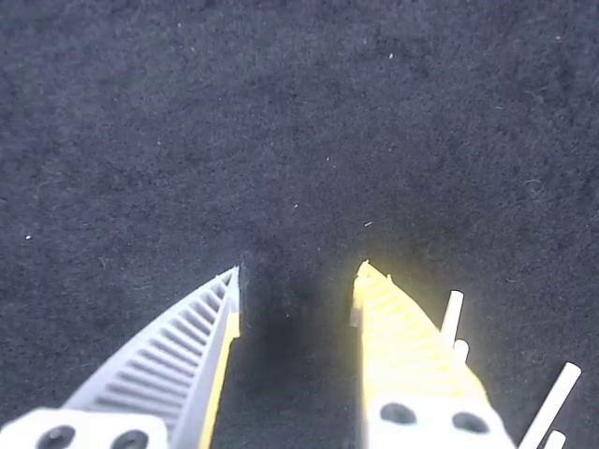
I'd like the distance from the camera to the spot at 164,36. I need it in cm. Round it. Approx. 12 cm
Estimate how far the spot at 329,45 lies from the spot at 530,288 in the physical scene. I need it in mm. Approx. 112 mm
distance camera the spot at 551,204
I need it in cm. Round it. Approx. 15 cm
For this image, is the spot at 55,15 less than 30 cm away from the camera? Yes
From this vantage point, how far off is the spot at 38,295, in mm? Approx. 138 mm
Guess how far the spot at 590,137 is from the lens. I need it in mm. Approx. 144 mm
